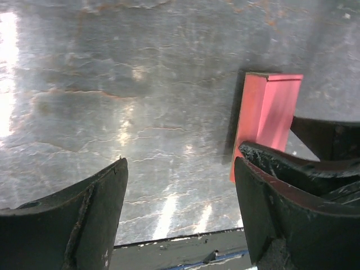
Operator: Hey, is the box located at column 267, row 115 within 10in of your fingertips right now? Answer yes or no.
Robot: Yes.
